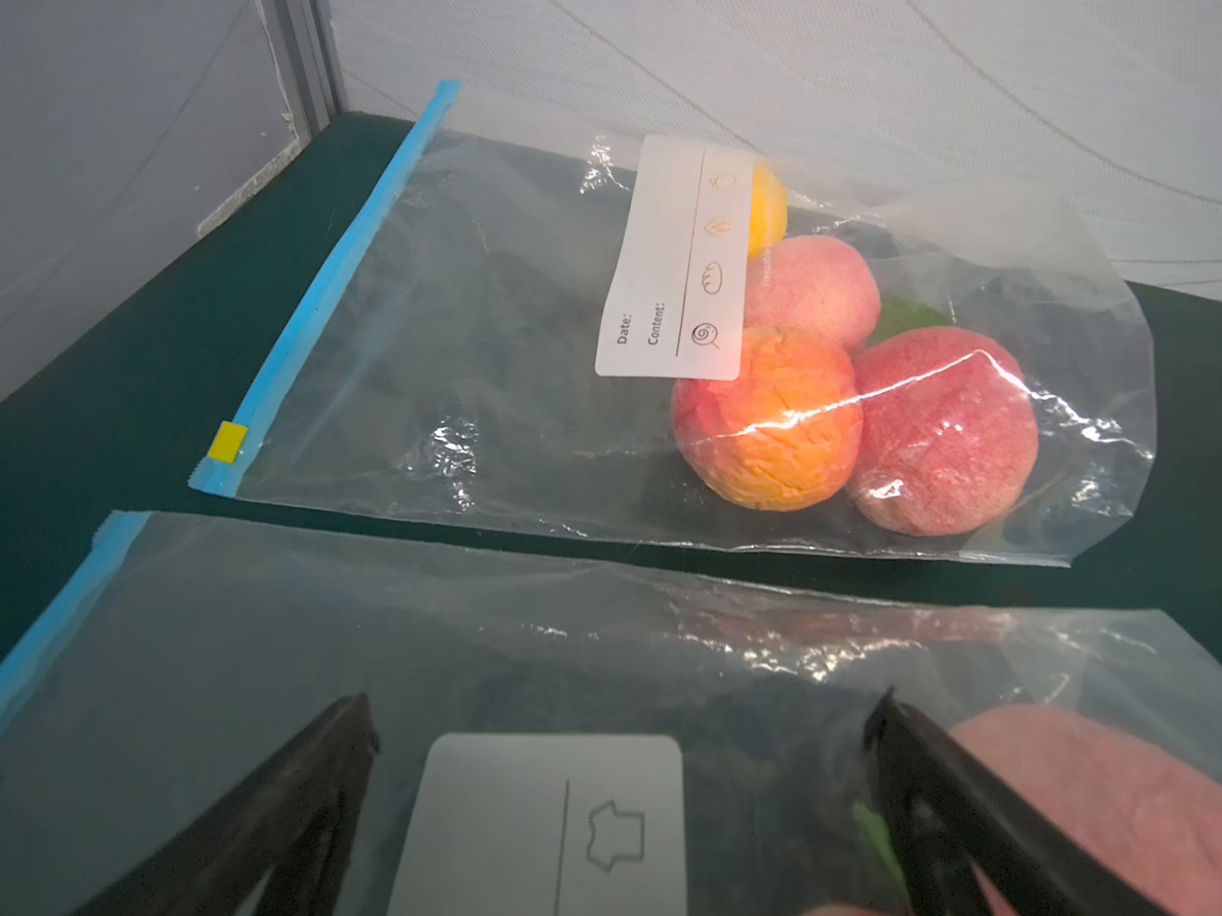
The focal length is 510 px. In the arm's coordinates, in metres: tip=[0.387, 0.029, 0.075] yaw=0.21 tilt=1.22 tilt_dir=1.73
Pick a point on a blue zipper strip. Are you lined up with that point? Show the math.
Blue zipper strip: pixel (17, 681)
Where the gripper would land, going straight down: (598, 800)
Gap right in the picture ≈ -0.157 m
Gap up in the picture ≈ 0.022 m
Picture right, in the arm's axes = (cos(yaw), sin(yaw)) = (cos(0.21), sin(0.21)) = (0.978, 0.208)
Picture up, in the arm's axes = (-sin(yaw), cos(yaw)) = (-0.208, 0.978)
Move = gap right * picture right + gap up * picture up = -0.157 * (0.978, 0.208) + 0.022 * (-0.208, 0.978) = (-0.158, -0.011) m
Target = tip + move = (0.387, 0.029) + (-0.158, -0.011) = (0.229, 0.018) m
Distance to move = sqrt((-0.158)^2 + (-0.011)^2) = 0.158 m
Lined up (within 0.02 m)? 0.158 >= 0.02, so no
